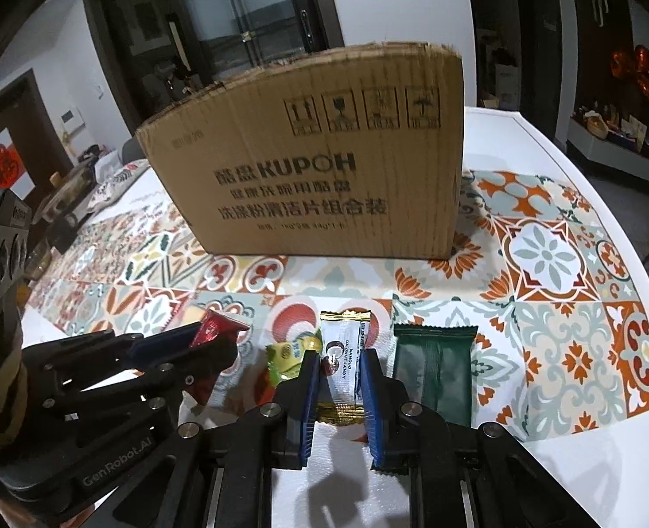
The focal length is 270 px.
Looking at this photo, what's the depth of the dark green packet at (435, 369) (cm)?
13.6 cm
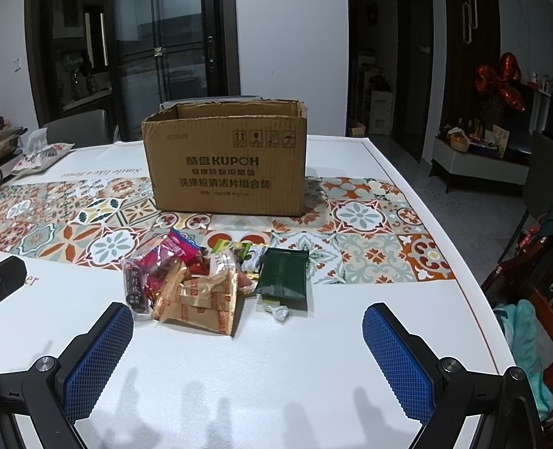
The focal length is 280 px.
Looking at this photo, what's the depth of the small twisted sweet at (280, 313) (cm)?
26.8 cm
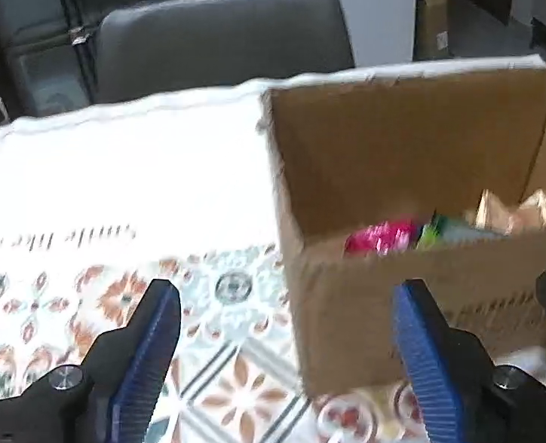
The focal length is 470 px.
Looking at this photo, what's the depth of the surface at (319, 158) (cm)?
33.0 cm
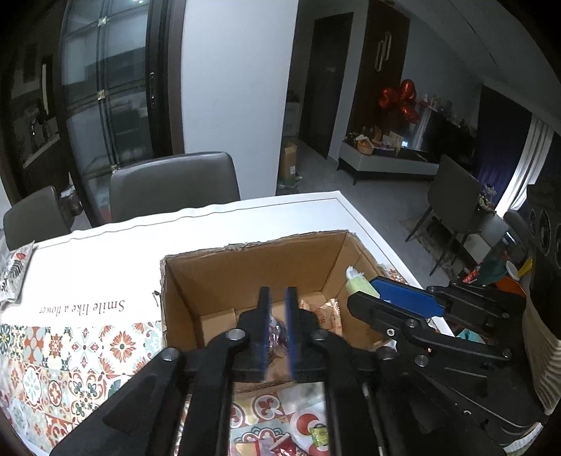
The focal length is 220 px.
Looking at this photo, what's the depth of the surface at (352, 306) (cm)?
12.7 cm
